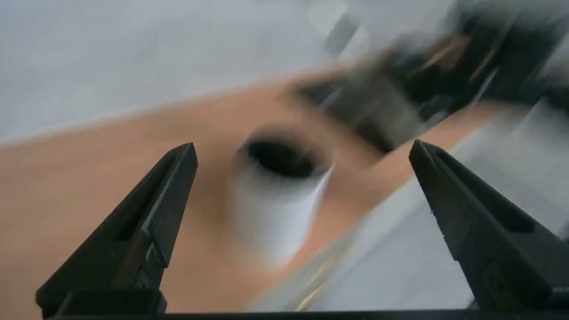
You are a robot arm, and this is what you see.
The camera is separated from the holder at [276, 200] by 30 cm.
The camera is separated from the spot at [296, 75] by 112 cm.
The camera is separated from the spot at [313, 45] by 111 cm.
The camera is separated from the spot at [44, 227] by 48 cm.
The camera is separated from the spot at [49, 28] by 55 cm.
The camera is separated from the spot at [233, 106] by 90 cm.
